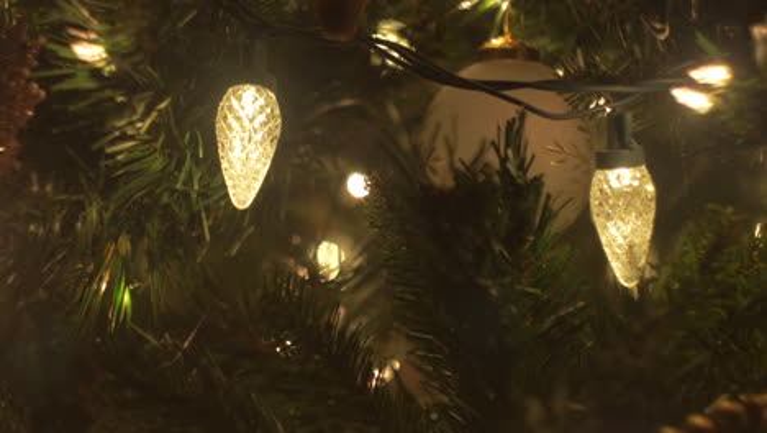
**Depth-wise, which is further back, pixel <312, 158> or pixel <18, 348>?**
Pixel <312, 158>.

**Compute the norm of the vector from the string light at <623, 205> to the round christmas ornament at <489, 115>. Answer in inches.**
2.1 inches.

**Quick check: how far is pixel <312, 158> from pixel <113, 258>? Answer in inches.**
3.8 inches.

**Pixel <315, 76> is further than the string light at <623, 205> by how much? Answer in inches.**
4.1 inches.

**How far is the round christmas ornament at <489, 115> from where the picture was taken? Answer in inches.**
13.0 inches.

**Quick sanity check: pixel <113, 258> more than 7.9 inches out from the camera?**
Yes.

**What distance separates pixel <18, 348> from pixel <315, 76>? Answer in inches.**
5.8 inches.

